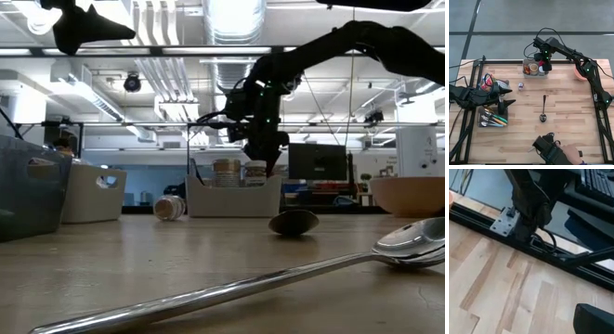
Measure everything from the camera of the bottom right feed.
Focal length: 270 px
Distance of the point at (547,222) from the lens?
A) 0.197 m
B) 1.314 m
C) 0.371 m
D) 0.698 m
D
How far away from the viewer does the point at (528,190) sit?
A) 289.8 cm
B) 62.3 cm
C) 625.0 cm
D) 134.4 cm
B
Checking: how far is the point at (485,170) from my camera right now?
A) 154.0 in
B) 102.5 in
A
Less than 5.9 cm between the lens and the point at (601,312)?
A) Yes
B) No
B
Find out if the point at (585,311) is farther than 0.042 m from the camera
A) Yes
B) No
A
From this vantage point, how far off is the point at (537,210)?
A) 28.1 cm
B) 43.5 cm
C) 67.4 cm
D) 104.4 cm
C
